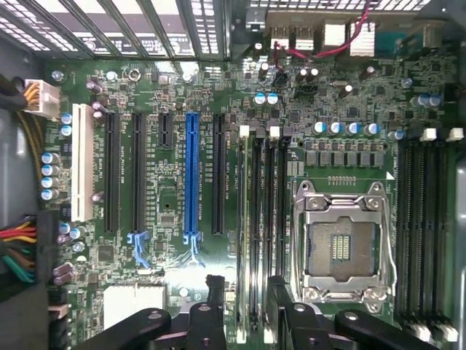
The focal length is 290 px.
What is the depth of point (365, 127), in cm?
22.2
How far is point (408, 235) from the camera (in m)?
0.22
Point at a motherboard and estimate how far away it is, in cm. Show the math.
Position in the image: (255, 169)
Edge pixels: (48, 207), (453, 196)
Size in the image = √((453 − 48)² + (207 − 196)²) = 405 px
Physical size ≈ 31.8 cm
Distance from the camera = focal length × physical size ÷ size in the image = 290 × 31.8 ÷ 405 = 22.8 cm
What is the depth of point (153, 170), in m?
0.22
